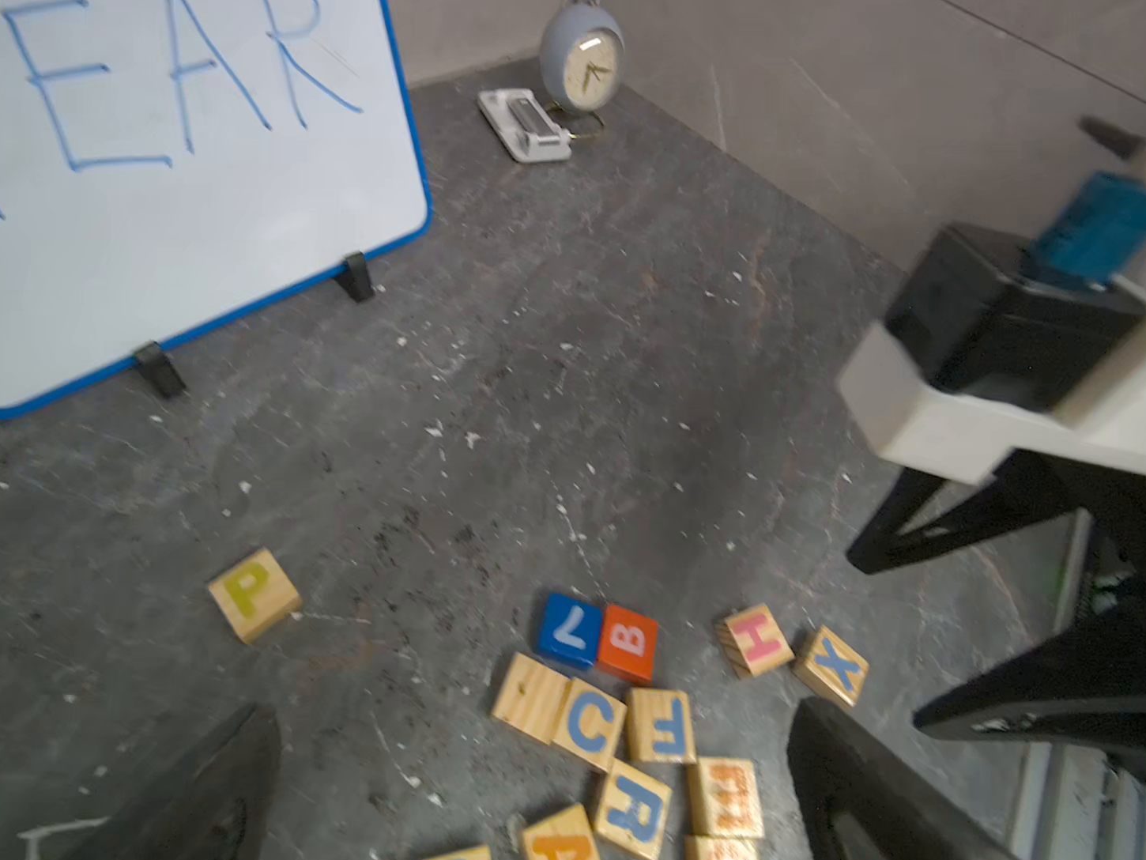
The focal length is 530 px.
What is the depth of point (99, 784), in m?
0.219
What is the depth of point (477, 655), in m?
0.275
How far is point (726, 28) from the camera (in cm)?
63.5
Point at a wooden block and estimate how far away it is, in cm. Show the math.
Position in the image: (254, 594)
Edges: (236, 566), (274, 624)
Size in the image = sqrt((274 - 236)^2 + (624 - 566)^2) = 69 px
Real size: about 3.4 cm
Distance from the camera = focal length * real size / size in the image = 530 * 3.4 / 69 = 26.1 cm
